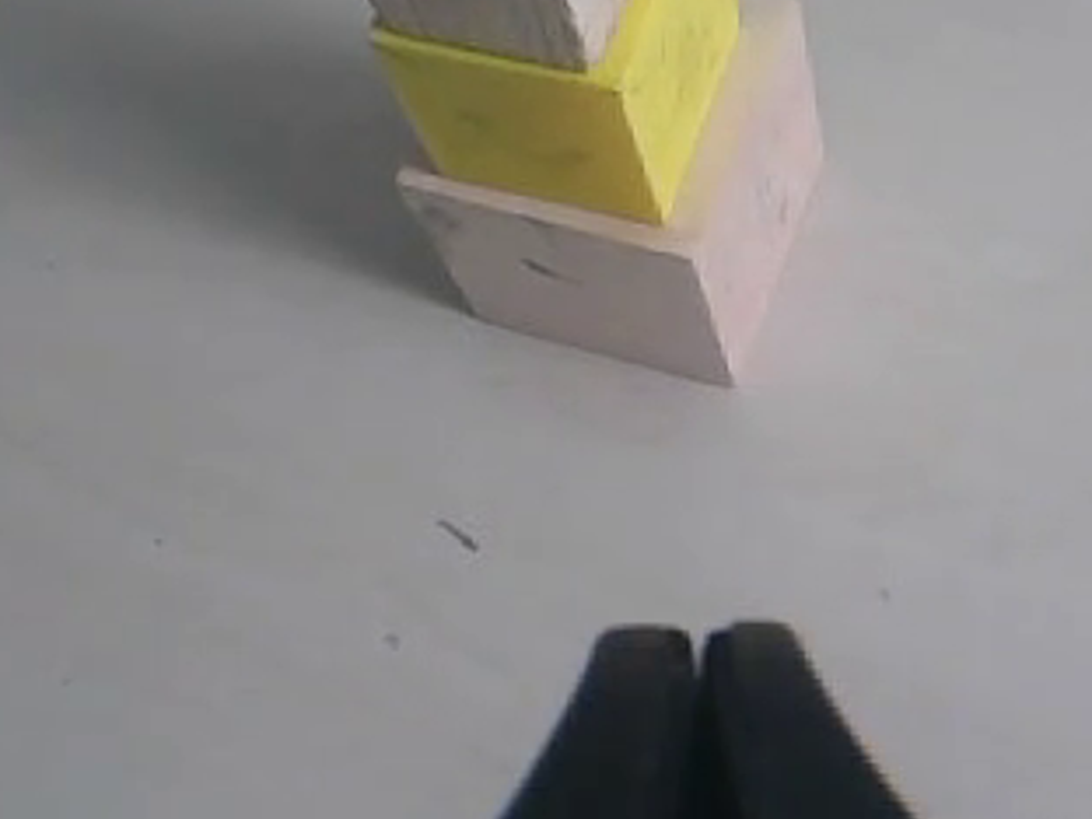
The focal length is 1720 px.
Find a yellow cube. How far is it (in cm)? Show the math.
Location: (600, 141)
Edges: (438, 166), (736, 11)
Apparent size = sqrt((736 - 438)^2 + (166 - 11)^2) = 336 px
Actual size ≈ 8.1 cm
Depth = focal length * actual size / apparent size = 1720 * 8.1 / 336 = 41.5 cm
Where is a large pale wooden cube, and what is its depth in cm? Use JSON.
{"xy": [670, 299], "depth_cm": 43.2}
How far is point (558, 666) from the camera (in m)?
0.45
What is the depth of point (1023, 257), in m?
0.48
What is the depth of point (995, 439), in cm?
45.4
